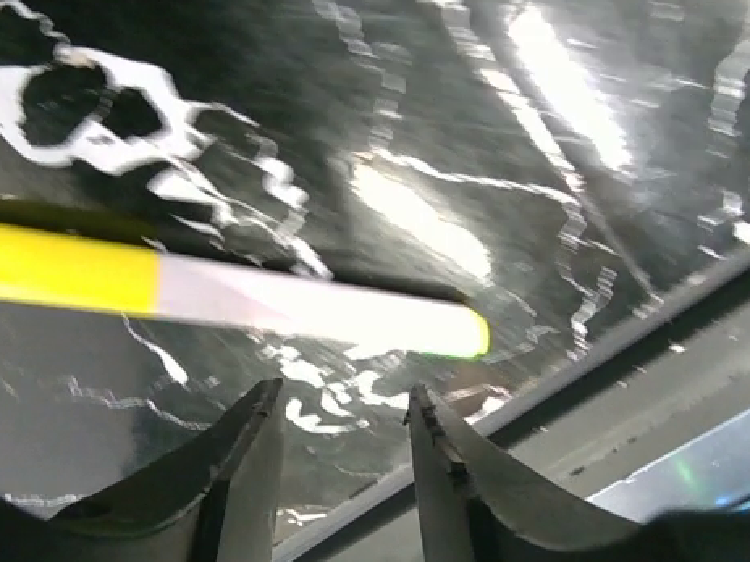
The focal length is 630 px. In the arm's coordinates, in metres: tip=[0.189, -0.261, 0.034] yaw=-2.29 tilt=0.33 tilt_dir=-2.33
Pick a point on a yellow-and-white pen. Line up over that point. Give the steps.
Yellow-and-white pen: pixel (21, 264)
Going straight down, the gripper lands at: (323, 324)
Error right in the picture ≈ -0.056 m
Error up in the picture ≈ 0.047 m
Picture right, in the arm's axes = (cos(yaw), sin(yaw)) = (cos(-2.29), sin(-2.29)) = (-0.659, -0.752)
Picture up, in the arm's axes = (-sin(yaw), cos(yaw)) = (0.752, -0.659)
Move = error right · picture right + error up · picture up = -0.056 · (-0.659, -0.752) + 0.047 · (0.752, -0.659) = (0.072, 0.011) m
Target = tip + move = (0.189, -0.261) + (0.072, 0.011) = (0.261, -0.250) m
Length of the move = √(0.072² + 0.011²) = 0.073 m
Already lined up (within 0.02 m)? 0.073 ≥ 0.02, so no
